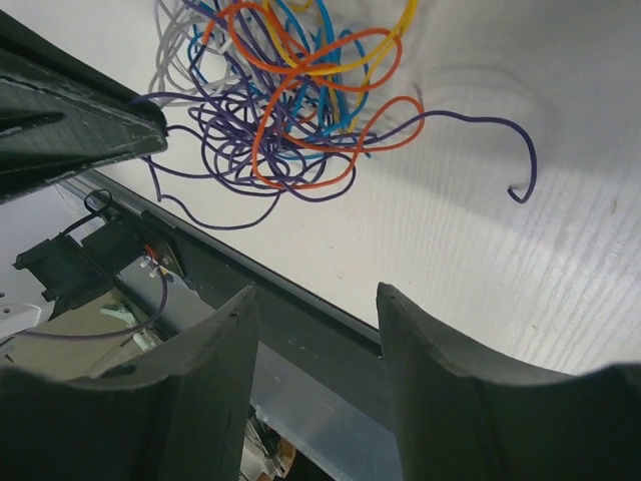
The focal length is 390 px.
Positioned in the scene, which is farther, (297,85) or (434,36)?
(297,85)

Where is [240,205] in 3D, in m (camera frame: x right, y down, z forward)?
(-0.065, -0.032, 0.326)

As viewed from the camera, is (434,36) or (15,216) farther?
(15,216)

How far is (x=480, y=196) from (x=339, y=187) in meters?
0.085

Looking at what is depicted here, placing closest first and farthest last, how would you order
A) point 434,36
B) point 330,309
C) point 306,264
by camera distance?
point 434,36 < point 306,264 < point 330,309

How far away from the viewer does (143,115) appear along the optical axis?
15.0 cm

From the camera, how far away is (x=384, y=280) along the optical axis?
0.264 m

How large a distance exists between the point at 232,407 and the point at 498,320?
171 millimetres

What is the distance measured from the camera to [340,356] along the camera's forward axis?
37.8 cm

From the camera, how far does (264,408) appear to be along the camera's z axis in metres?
0.734

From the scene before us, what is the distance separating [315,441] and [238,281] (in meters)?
0.368

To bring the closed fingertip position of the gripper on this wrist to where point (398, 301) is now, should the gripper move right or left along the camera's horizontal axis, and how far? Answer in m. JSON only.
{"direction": "right", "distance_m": 0.026}

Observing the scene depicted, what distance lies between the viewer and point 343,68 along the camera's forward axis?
15.4 centimetres

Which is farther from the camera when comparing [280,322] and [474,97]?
[280,322]

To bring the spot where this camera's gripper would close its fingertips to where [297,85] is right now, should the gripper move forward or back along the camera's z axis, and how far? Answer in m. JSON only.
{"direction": "forward", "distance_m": 0.031}

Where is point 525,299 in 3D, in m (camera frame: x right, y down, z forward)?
(0.105, 0.028, 0.197)

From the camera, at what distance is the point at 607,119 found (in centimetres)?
12.8

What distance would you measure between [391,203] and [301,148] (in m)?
0.060

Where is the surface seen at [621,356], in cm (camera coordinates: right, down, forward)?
(14.3, 5.3, 18.1)

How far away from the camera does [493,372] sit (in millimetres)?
68

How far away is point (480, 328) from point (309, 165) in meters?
0.141

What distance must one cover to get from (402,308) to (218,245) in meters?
0.327

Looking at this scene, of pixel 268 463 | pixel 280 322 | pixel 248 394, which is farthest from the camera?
pixel 268 463

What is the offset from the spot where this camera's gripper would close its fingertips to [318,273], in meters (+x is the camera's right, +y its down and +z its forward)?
(0.001, 0.005, 0.164)

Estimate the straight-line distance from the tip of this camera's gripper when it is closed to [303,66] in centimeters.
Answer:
8.8

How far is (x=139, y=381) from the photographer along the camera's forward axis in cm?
6.5

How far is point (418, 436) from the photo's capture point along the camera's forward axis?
0.087 metres
